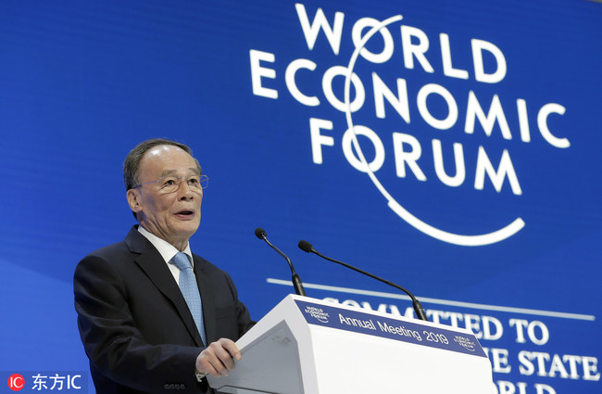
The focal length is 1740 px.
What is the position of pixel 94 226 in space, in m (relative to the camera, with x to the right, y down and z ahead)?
(-0.87, 0.12, 7.32)

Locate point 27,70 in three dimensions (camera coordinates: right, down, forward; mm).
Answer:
(-1188, -547, 7547)

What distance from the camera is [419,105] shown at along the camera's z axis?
363 inches

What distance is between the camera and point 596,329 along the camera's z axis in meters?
9.09

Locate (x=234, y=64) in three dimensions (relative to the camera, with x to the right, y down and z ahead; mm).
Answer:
(-323, -647, 8492)

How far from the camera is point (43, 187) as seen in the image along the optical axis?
23.7 feet

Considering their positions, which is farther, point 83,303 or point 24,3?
point 24,3

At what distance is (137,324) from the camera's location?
4660 mm

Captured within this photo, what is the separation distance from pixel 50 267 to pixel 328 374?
3674 millimetres

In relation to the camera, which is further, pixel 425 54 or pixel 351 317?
pixel 425 54

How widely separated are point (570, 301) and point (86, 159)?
9.72ft

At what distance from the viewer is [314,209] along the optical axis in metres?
8.36

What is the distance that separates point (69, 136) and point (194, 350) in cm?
348

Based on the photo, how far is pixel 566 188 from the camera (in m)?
9.67

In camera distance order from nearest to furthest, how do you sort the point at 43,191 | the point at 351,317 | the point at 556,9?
the point at 351,317 < the point at 43,191 < the point at 556,9

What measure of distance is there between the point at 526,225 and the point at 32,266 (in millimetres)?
3218

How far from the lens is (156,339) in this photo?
4672mm

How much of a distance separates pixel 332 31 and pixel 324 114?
23.6 inches

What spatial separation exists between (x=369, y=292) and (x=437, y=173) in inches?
41.6

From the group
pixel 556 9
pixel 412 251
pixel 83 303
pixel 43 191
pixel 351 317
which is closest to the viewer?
pixel 351 317

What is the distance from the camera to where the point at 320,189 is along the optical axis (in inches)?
333

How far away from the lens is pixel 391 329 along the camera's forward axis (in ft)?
12.8

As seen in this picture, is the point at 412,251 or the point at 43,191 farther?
the point at 412,251
